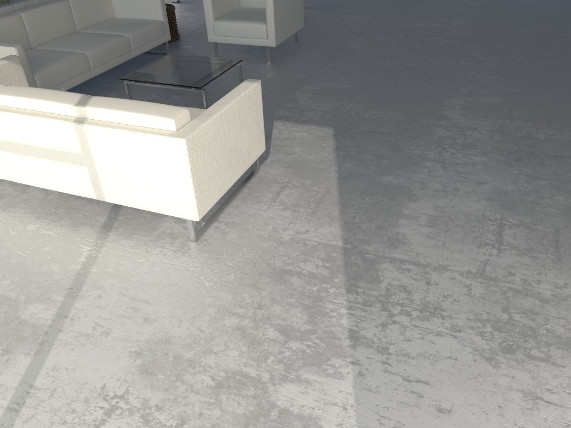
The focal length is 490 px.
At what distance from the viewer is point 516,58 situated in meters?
4.69

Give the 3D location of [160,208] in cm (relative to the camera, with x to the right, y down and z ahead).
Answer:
(-62, -3, 244)

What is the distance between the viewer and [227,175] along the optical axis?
258cm

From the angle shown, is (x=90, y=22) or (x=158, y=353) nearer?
(x=158, y=353)

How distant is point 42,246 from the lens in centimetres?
254

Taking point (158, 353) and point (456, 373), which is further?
point (158, 353)

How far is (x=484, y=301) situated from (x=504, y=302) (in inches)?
3.3

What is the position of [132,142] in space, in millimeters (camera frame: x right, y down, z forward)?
(-702, -329, 2269)

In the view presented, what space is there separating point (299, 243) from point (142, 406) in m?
1.07

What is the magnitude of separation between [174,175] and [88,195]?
626 mm

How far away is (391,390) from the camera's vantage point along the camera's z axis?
1749 millimetres

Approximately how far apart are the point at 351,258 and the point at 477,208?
0.81 meters

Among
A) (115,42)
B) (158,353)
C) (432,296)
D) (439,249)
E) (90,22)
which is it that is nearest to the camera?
(158,353)

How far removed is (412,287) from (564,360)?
0.62 meters

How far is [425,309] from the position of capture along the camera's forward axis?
2064 mm

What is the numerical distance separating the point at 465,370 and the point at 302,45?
4.27 m

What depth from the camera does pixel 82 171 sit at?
8.26 ft

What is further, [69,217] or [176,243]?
[69,217]

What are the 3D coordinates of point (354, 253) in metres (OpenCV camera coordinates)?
(0.33, 0.19, 2.38)

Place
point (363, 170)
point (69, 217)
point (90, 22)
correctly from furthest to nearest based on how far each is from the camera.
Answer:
point (90, 22)
point (363, 170)
point (69, 217)

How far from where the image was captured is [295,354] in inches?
74.7

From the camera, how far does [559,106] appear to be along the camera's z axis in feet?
12.2

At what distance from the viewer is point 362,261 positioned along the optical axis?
7.67 feet
